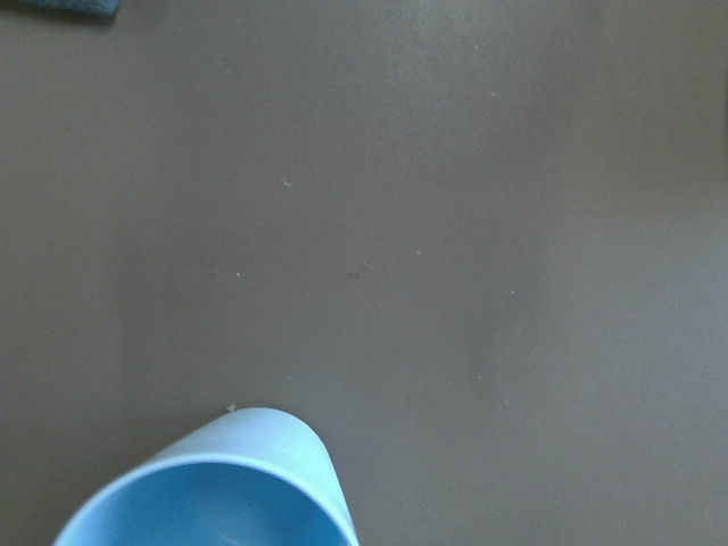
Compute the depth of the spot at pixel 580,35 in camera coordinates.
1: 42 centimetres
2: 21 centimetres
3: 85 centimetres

2: 21 centimetres

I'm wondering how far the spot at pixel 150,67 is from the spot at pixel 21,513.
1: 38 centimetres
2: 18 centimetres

2: 18 centimetres

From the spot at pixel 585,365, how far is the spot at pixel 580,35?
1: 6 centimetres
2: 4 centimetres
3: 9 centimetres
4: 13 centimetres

4: 13 centimetres

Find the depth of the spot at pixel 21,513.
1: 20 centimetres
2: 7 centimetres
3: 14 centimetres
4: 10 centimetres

1: 20 centimetres

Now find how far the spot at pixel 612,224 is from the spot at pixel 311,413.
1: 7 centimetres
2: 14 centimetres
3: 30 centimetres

2: 14 centimetres

